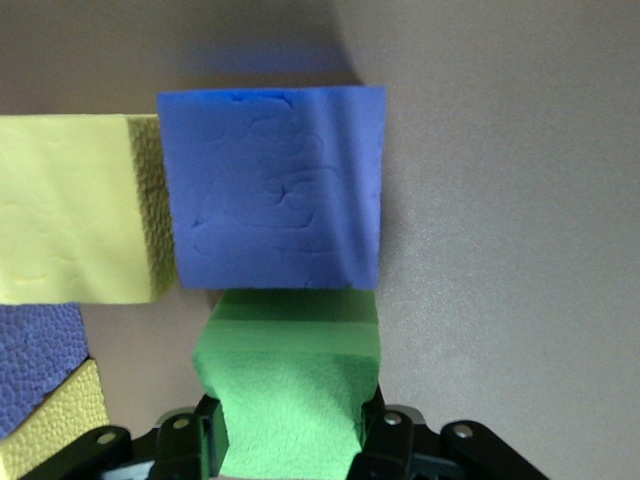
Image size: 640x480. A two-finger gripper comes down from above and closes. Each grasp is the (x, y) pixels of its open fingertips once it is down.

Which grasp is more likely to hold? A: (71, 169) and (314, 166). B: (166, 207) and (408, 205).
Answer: B

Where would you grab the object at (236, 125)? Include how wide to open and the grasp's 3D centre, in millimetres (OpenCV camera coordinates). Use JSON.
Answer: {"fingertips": [[279, 40], [285, 293]], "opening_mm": 90, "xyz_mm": [-14, -22, 138]}

